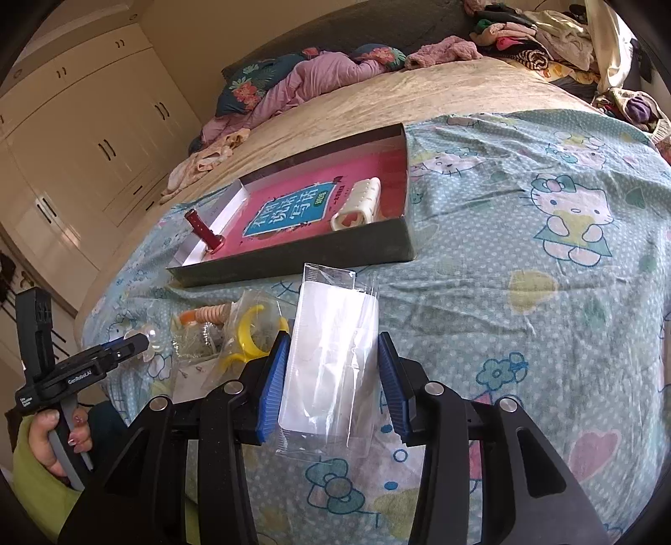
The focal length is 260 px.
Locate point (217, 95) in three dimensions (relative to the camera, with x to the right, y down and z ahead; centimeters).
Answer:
(-122.8, -190.1, 202.5)

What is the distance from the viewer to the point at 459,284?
15.3cm

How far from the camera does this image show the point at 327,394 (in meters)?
0.099

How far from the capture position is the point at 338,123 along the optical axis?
55.4cm

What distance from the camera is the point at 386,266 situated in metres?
0.190

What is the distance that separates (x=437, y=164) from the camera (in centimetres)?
26.2

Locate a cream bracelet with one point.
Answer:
[357, 203]

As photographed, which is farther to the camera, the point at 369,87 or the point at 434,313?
the point at 369,87

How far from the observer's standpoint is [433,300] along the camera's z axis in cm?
15.7

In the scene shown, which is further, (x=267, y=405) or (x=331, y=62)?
(x=331, y=62)

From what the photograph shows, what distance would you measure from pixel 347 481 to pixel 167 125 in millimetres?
3041

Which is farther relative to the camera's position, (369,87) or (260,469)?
(369,87)

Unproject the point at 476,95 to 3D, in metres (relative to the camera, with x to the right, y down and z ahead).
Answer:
(0.330, -0.416, 0.418)

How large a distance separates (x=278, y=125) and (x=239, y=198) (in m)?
0.734

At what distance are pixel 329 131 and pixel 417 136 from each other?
0.862ft

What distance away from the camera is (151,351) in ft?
0.815

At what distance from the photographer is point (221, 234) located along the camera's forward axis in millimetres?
368

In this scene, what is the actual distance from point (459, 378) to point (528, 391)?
0.137ft

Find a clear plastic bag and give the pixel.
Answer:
(331,356)
